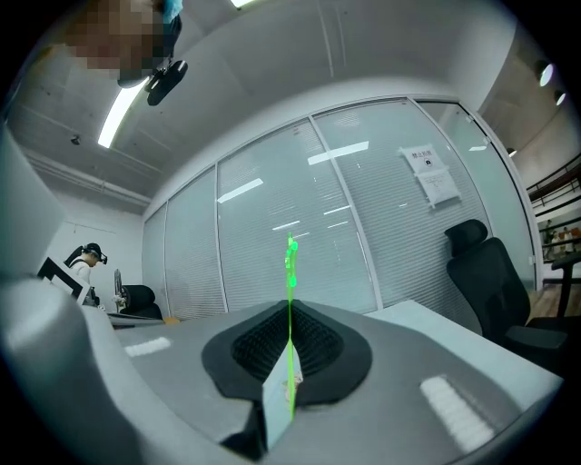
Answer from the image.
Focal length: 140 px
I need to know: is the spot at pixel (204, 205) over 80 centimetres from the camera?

yes

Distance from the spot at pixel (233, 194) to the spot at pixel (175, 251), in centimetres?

108.5 centimetres

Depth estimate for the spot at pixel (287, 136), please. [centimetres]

115.3 centimetres

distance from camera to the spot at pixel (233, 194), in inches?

47.8 inches

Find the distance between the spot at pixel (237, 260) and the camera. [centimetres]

106.3 centimetres

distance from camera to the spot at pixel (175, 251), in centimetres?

140.9 centimetres

